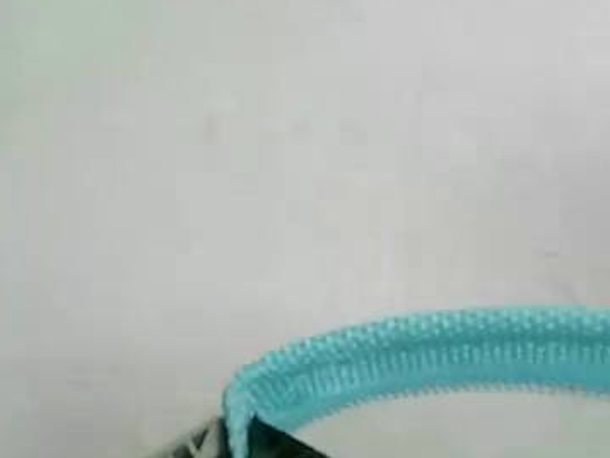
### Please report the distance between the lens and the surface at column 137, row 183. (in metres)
About 0.38 metres from the camera.

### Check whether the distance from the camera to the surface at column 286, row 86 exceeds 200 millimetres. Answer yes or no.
yes

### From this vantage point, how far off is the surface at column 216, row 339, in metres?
Roughly 0.33 metres.

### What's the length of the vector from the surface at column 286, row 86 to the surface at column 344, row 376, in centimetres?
Straight line: 26 centimetres.

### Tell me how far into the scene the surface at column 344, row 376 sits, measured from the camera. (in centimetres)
Close to 14 centimetres.

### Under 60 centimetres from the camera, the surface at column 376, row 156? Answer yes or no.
yes

